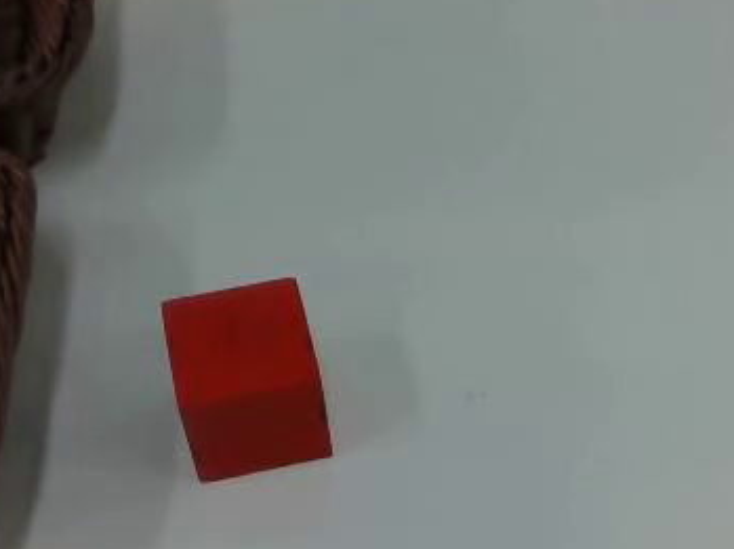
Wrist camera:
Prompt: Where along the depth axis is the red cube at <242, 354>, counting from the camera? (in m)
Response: 0.440

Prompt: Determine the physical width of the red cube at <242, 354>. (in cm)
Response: 4.8

